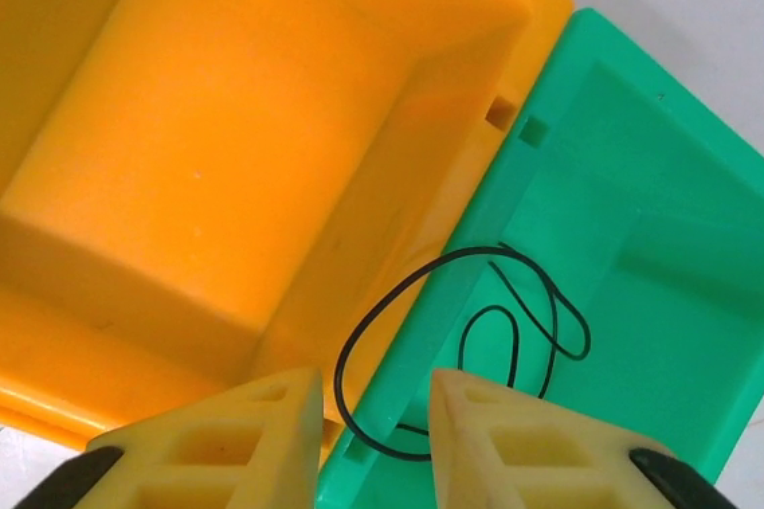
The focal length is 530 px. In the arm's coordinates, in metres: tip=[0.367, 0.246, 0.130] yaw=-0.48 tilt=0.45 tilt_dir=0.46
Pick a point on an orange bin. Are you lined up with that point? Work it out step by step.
Orange bin: pixel (147, 152)
Spot straight below the gripper: (333, 317)
Error right in the image ≈ -0.052 m
Error up in the image ≈ 0.042 m
Image right, in the arm's axes = (cos(yaw), sin(yaw)) = (cos(-0.48), sin(-0.48)) = (0.887, -0.462)
Image up, in the arm's axes = (-sin(yaw), cos(yaw)) = (0.462, 0.887)
Move = error right × image right + error up × image up = -0.052 × (0.887, -0.462) + 0.042 × (0.462, 0.887) = (-0.027, 0.061) m
Target = tip + move = (0.367, 0.246) + (-0.027, 0.061) = (0.340, 0.307) m
Distance to move = √((-0.027)² + 0.061²) = 0.067 m
Lined up (within 0.02 m)? 0.067 ≥ 0.02, so no
